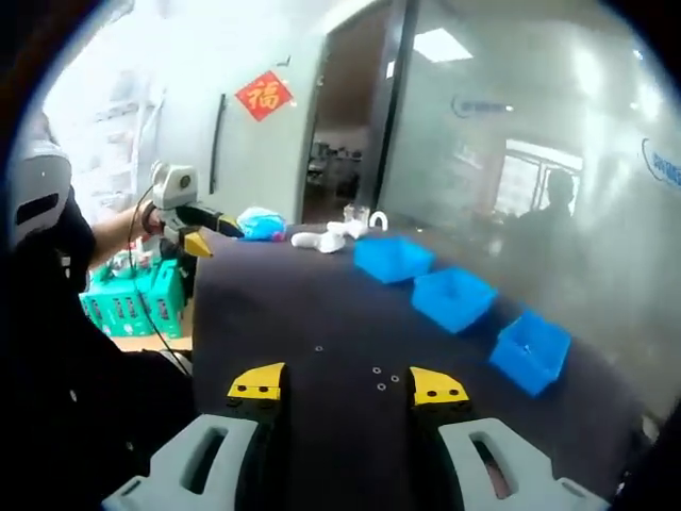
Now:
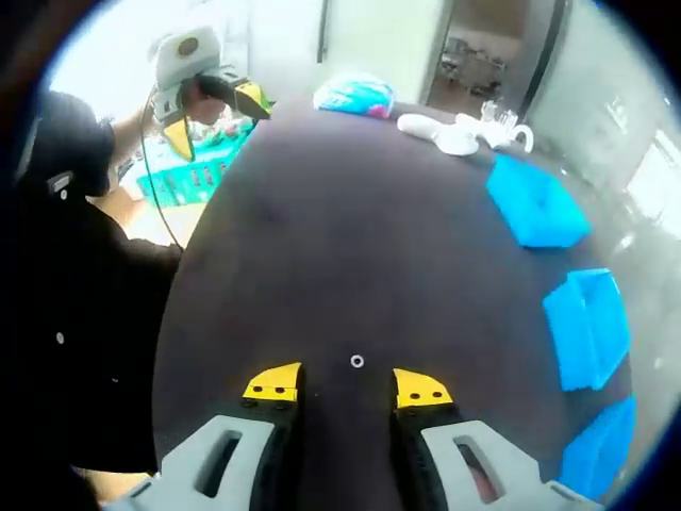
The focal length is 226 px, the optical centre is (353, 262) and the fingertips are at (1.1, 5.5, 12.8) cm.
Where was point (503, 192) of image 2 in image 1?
[367, 259]
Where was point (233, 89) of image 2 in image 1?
[217, 219]
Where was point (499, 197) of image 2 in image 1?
[365, 264]
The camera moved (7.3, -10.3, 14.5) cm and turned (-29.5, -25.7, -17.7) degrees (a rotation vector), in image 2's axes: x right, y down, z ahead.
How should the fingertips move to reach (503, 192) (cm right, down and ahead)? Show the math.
In image 1: (367, 259)
Lens distortion: too large to triangulate
Estimated depth ≈ 23.2 cm
Right of the camera ≈ 19.3 cm
Down from the camera ≈ -9.1 cm
Offset = (right, down, depth) - fingertips = (19.3, -9.1, 23.2) - (1.1, 5.5, 12.8) = (18.2, -14.6, 10.4) cm
Between the fingers? no
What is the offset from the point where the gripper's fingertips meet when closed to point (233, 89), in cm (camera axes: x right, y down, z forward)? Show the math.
In image 1: (217, 219)
Lens distortion: too large to triangulate
Estimated depth ≈ 14.4 cm
Right of the camera ≈ -11.3 cm
Down from the camera ≈ -16.4 cm
Offset = (right, down, depth) - fingertips = (-11.3, -16.4, 14.4) - (1.1, 5.5, 12.8) = (-12.4, -21.9, 1.6) cm
Between the fingers? no
